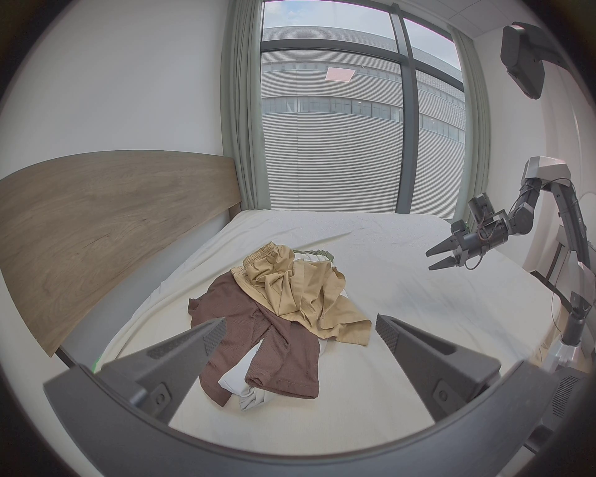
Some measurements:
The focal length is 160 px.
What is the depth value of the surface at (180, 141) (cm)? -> 66.7 centimetres
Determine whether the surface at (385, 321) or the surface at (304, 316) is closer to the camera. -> the surface at (385, 321)
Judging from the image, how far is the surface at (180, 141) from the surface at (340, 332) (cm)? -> 109.9 centimetres
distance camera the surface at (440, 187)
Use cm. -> 132.4 centimetres
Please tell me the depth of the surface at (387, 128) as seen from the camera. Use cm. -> 123.5 centimetres
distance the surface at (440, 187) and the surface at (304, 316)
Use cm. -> 194.8 centimetres
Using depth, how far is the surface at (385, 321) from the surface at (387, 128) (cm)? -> 179.9 centimetres
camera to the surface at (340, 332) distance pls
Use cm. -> 34.2 centimetres
